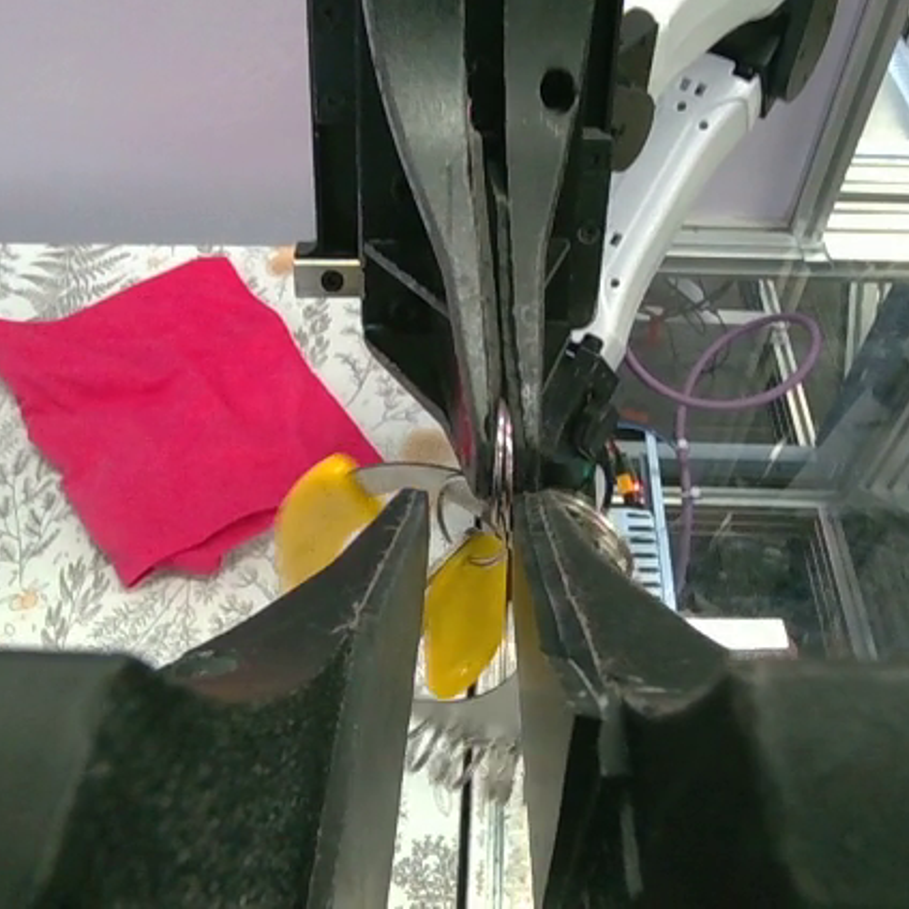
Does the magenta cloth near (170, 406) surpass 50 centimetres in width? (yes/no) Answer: No.
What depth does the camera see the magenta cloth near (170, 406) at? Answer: Around 62.8 centimetres.
